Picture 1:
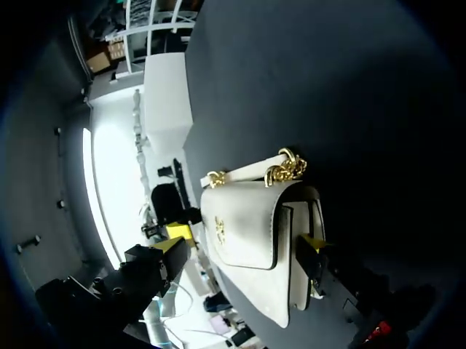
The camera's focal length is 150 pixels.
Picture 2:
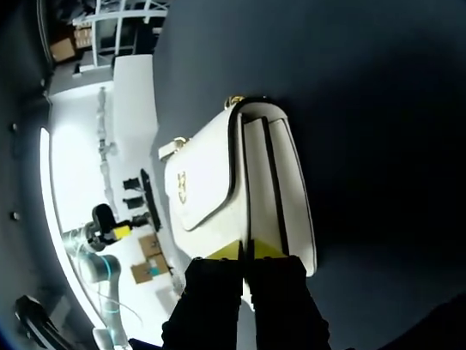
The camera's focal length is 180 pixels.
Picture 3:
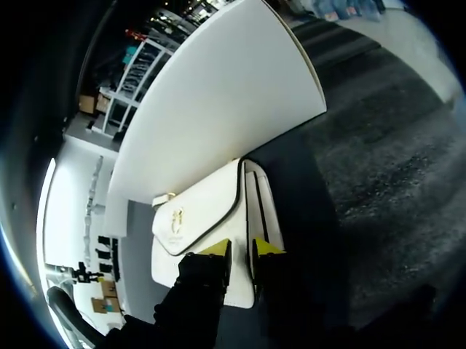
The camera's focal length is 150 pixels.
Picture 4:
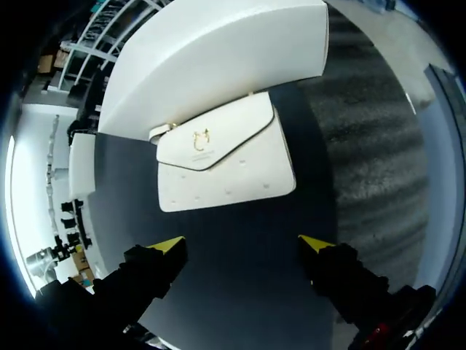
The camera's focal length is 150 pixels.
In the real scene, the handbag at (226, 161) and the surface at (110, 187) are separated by 53.9 cm, point to point.
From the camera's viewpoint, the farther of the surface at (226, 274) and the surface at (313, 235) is the surface at (226, 274).
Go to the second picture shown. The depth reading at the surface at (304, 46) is 9.2 cm.
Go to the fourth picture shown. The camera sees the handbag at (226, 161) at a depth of 17.7 cm.
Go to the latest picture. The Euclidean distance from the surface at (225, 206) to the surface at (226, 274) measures 13.4 cm.
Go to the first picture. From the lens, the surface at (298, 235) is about 10.4 cm away.
